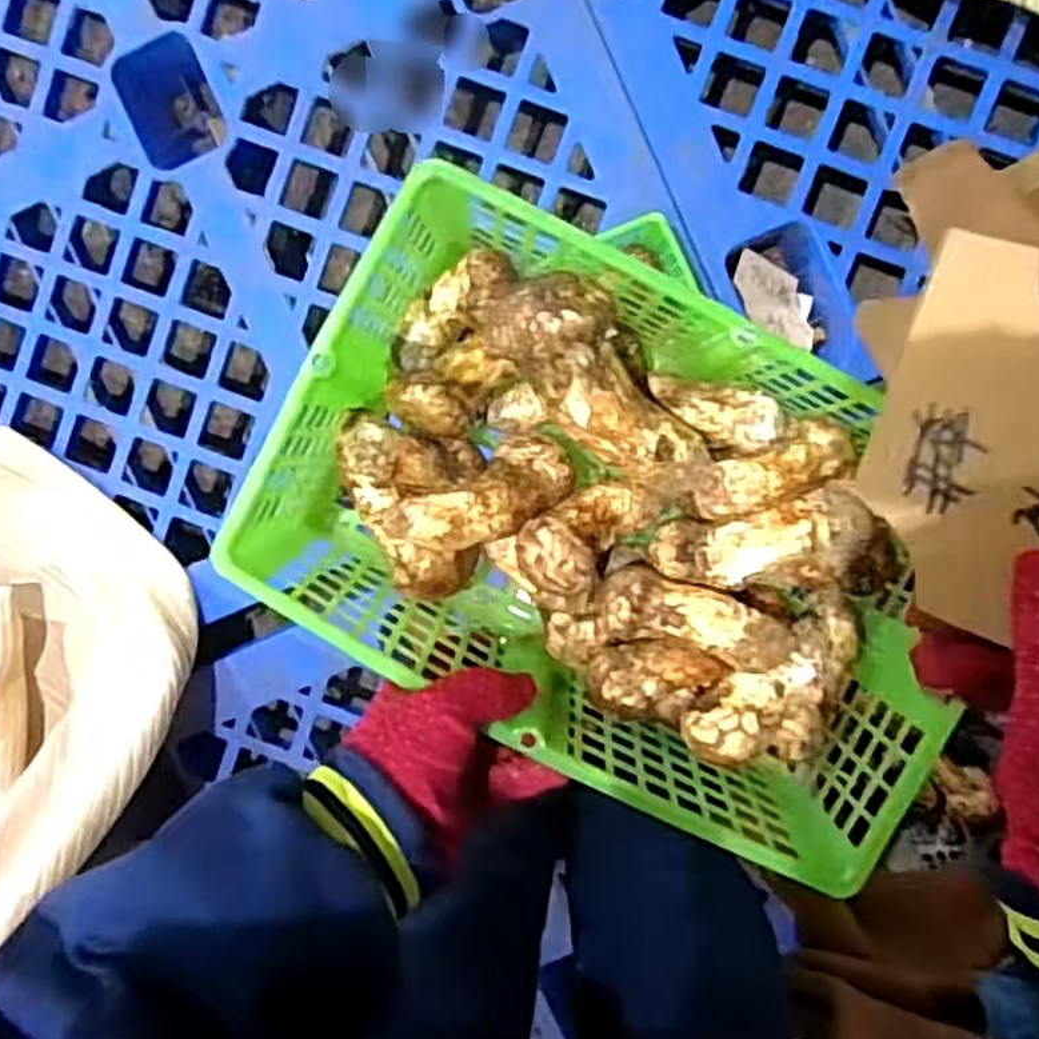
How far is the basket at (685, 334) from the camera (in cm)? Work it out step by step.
Endpoints: (300, 365), (958, 713)
True size: about 37.3 cm
Apparent size = sqrt((958 - 300)^2 + (713 - 365)^2) = 744 px
Focal length: about 890 px
Distance = focal length * true size / apparent size = 890 * 37.3 / 744 = 44.6 cm
